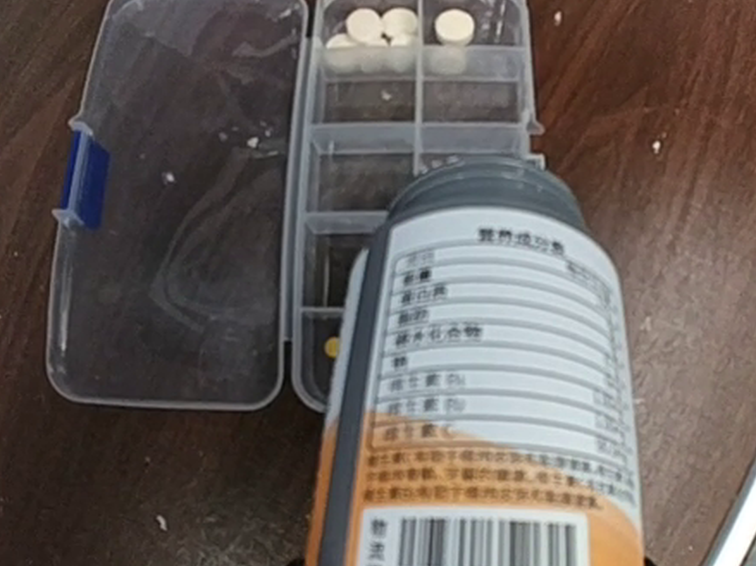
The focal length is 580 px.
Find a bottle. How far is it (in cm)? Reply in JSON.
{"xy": [477, 554], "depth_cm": 6.1}
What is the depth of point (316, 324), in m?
0.157
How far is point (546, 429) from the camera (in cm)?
7.1
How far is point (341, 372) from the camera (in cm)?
8.6
